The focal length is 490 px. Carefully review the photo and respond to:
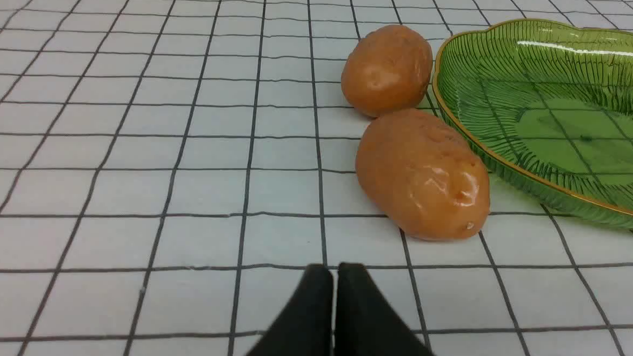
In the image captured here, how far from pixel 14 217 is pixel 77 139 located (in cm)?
7.5

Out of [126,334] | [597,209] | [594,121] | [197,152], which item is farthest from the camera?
[594,121]

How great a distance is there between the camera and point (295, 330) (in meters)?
0.084

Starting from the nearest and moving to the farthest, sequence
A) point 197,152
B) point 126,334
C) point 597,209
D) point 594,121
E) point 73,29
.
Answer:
point 126,334 → point 597,209 → point 197,152 → point 594,121 → point 73,29

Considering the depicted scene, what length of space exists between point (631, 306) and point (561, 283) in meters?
0.036

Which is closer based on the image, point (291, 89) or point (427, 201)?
point (427, 201)

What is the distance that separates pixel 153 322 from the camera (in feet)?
0.794

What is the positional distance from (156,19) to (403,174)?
1.107ft

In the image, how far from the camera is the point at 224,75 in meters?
0.412

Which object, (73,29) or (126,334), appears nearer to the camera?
(126,334)

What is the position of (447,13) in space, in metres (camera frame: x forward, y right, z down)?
(0.516, 0.138, -0.174)

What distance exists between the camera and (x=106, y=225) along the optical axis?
0.287 metres

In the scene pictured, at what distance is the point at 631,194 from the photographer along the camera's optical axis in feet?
1.060

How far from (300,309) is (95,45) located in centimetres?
42.4

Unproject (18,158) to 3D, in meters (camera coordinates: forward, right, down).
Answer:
(0.326, -0.195, -0.013)

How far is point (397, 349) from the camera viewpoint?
0.077 metres

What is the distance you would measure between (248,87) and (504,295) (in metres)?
0.250

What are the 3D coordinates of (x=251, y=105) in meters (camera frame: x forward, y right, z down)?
(0.383, -0.051, -0.057)

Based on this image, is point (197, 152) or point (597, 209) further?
point (197, 152)

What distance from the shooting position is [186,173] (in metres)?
0.323

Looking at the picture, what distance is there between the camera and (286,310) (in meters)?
0.092

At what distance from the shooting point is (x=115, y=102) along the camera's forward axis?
37.6cm

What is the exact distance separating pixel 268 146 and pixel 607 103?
0.285m
